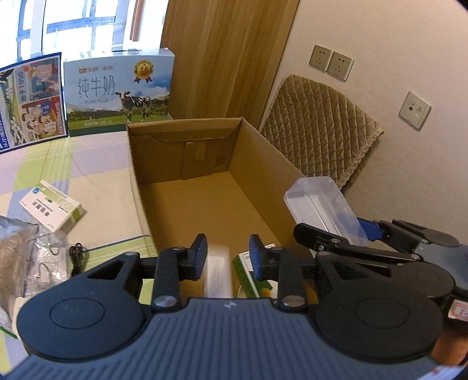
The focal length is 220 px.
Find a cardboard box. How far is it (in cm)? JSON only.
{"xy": [212, 177], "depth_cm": 44.8}
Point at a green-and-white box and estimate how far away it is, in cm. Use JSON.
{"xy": [52, 207], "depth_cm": 26.8}
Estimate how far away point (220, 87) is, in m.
0.736
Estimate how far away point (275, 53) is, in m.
0.743
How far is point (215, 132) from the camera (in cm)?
38.1
